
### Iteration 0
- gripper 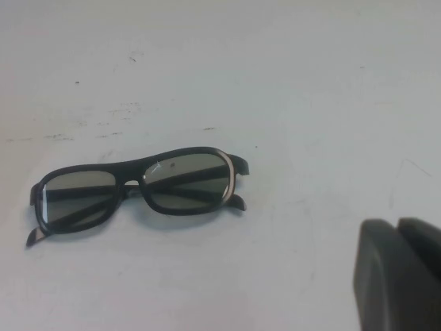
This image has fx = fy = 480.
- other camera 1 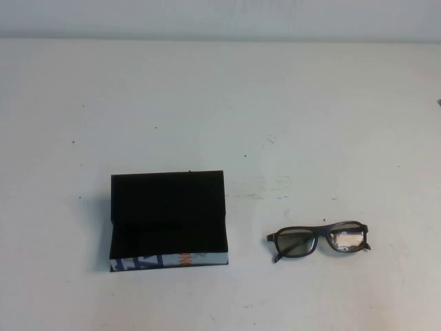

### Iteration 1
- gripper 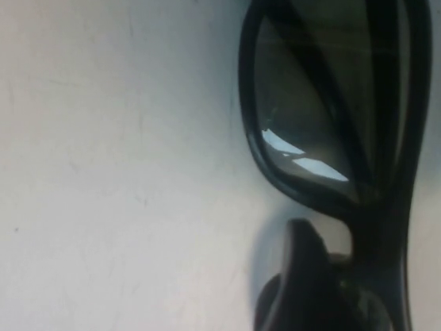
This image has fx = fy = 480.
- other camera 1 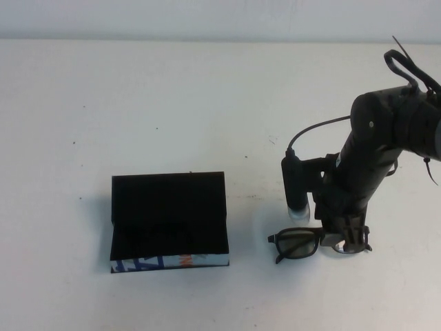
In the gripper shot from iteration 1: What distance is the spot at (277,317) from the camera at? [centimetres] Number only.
7

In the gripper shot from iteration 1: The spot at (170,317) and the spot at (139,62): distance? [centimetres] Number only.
8

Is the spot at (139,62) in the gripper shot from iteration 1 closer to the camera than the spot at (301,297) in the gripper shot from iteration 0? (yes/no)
Yes

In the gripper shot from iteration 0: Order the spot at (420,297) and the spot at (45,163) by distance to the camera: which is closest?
spot at (420,297)

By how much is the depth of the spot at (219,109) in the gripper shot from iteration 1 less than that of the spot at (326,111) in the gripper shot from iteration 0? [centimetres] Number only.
30

